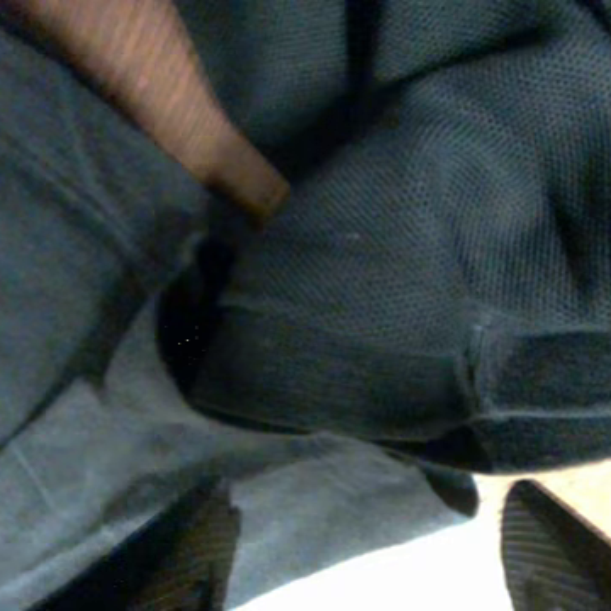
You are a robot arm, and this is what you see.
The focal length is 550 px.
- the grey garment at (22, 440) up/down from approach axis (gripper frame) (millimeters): 28 down
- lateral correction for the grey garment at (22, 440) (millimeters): 98 to the left
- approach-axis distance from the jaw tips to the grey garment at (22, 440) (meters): 0.052
